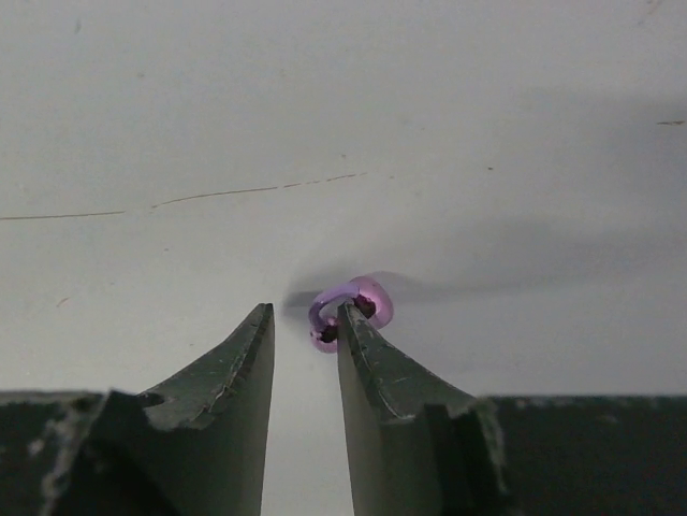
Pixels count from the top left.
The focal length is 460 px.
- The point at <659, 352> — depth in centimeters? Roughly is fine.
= 21
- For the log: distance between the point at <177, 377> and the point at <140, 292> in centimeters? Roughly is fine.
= 7
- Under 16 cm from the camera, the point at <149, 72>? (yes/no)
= Yes
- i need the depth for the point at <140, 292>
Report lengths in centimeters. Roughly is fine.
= 14
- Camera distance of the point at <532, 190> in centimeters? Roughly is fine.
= 16
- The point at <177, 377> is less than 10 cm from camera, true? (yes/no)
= Yes
